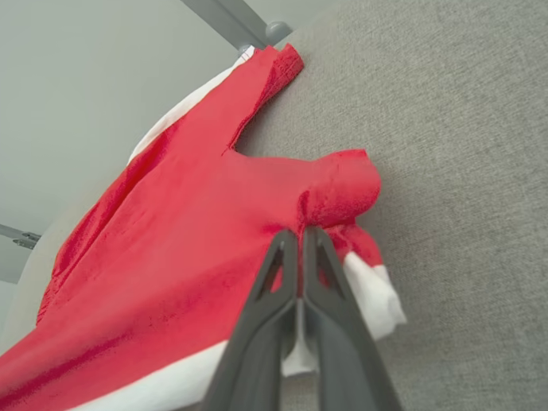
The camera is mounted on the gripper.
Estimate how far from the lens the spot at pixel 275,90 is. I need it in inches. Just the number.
11.7
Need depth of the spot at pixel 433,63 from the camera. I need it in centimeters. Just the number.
20.9
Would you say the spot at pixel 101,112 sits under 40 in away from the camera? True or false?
true
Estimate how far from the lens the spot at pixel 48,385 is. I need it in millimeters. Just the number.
228
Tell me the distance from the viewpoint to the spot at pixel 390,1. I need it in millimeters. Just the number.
261
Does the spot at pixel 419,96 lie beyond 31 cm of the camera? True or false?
false
